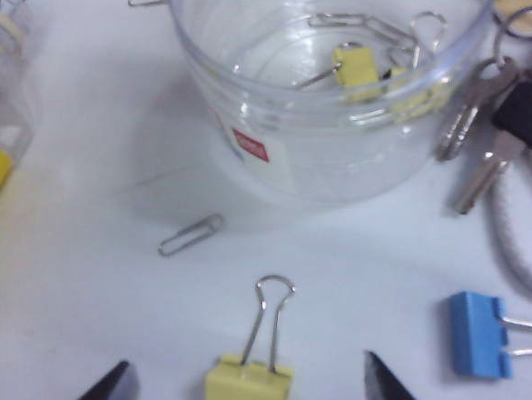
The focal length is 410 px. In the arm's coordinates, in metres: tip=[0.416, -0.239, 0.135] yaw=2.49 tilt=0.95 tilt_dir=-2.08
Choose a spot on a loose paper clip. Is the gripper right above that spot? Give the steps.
Loose paper clip: pixel (190, 235)
Where the gripper would land: (286, 376)
Offset right in the image ≈ -0.042 m
Offset up in the image ≈ 0.051 m
Image right, in the arm's axes = (cos(yaw), sin(yaw)) = (cos(2.49), sin(2.49)) = (-0.795, 0.606)
Image up, in the arm's axes = (-sin(yaw), cos(yaw)) = (-0.606, -0.795)
Move = offset right × image right + offset up × image up = -0.042 × (-0.795, 0.606) + 0.051 × (-0.606, -0.795) = (0.002, -0.066) m
Target = tip + move = (0.416, -0.239) + (0.002, -0.066) = (0.418, -0.305) m
Length of the move = √(0.002² + (-0.066)²) = 0.066 m
Lined up (within 0.02 m)? 0.066 ≥ 0.02, so no
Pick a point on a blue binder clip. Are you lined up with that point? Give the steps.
Blue binder clip: pixel (480, 334)
Where the gripper would land: (286, 376)
Offset right in the image ≈ 0.062 m
Offset up in the image ≈ 0.013 m
Image right, in the arm's axes = (cos(yaw), sin(yaw)) = (cos(2.49), sin(2.49)) = (-0.795, 0.606)
Image up, in the arm's axes = (-sin(yaw), cos(yaw)) = (-0.606, -0.795)
Move = offset right × image right + offset up × image up = 0.062 × (-0.795, 0.606) + 0.013 × (-0.606, -0.795) = (-0.057, 0.027) m
Target = tip + move = (0.416, -0.239) + (-0.057, 0.027) = (0.359, -0.212) m
Length of the move = √((-0.057)² + 0.027²) = 0.063 m
Lined up (within 0.02 m)? 0.063 ≥ 0.02, so no
